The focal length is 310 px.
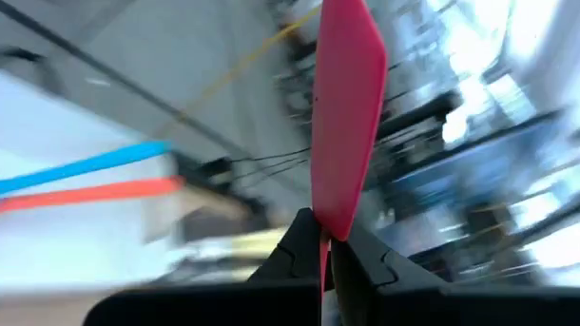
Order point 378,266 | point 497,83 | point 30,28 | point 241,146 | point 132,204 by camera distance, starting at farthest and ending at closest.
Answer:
point 497,83
point 241,146
point 30,28
point 132,204
point 378,266

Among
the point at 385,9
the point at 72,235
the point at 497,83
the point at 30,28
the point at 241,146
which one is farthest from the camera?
the point at 385,9

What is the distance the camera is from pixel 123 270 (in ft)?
0.948

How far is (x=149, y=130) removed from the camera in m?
1.762

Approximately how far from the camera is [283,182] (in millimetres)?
3106

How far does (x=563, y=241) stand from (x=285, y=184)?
2.811 meters

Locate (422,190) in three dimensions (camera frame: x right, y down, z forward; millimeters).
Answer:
(377, 79, 866)

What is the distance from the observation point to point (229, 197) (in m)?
0.538

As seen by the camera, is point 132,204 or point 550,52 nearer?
point 132,204

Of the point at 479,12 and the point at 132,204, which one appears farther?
the point at 479,12

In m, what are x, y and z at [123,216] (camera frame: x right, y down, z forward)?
(-0.177, 0.057, 0.327)

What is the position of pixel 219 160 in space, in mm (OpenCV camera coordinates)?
(-130, -5, 571)

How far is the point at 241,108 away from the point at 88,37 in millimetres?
1463

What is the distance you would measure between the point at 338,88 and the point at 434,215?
0.975m

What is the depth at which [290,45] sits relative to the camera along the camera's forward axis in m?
5.245

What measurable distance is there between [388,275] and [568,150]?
12.318ft

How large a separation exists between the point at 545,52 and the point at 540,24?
27.2 cm

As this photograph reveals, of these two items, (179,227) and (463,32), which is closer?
(179,227)

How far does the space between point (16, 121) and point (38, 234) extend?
0.094 metres

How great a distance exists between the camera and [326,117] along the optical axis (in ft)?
0.264

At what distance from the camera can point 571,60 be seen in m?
2.701

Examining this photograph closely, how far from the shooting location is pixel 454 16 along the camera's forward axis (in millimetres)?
3746

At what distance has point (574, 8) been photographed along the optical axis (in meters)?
2.592
